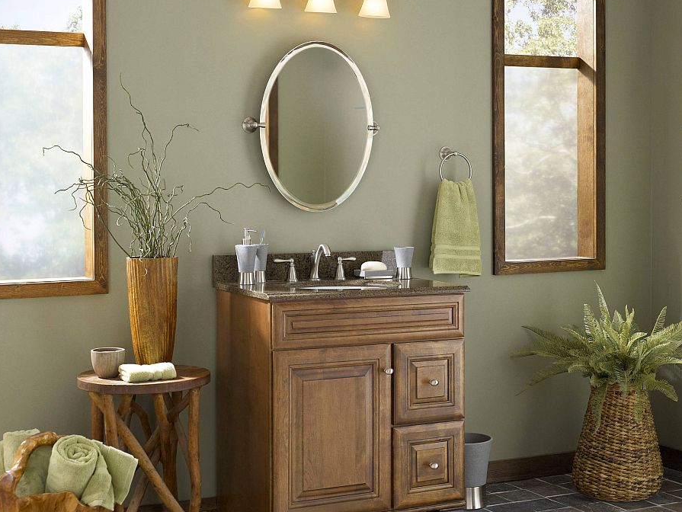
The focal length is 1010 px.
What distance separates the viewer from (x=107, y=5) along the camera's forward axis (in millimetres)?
3435

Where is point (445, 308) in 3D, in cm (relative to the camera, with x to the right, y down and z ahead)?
(36, 18, 343)

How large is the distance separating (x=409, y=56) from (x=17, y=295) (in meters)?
1.70

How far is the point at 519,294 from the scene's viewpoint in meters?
4.14

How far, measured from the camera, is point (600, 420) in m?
3.84

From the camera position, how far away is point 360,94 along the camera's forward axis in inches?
150

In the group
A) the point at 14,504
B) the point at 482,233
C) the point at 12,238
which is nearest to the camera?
the point at 14,504

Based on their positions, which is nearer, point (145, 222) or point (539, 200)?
point (145, 222)

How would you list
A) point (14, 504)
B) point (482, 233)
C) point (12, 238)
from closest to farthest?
point (14, 504) < point (12, 238) < point (482, 233)

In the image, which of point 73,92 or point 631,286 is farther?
point 631,286

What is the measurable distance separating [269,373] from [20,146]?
1.15m

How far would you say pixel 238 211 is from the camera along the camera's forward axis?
365 centimetres

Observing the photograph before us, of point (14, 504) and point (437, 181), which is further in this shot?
point (437, 181)

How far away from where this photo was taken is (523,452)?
419 cm

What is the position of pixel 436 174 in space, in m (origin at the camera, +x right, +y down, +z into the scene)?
(0.38, -0.32, 3.96)

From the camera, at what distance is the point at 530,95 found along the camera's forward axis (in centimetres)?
418

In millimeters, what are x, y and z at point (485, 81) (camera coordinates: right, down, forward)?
(579, -699, 4023)

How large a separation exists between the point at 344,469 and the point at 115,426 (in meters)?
0.74

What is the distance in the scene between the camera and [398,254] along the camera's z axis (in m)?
3.71

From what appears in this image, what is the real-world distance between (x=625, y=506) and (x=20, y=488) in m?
2.17

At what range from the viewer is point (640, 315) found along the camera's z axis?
14.4 feet

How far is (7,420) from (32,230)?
638 millimetres

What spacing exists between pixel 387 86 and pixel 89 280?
1334 mm
